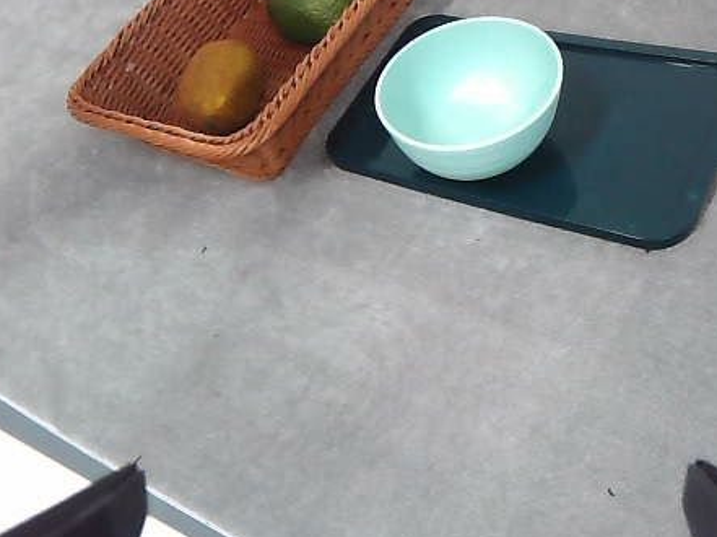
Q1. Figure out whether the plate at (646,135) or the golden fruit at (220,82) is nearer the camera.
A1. plate

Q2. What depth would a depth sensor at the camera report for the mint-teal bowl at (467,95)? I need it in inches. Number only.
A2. 20.4

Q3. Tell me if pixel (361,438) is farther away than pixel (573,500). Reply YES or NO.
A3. YES.

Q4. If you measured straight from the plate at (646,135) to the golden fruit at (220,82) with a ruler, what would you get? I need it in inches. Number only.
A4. 12.0

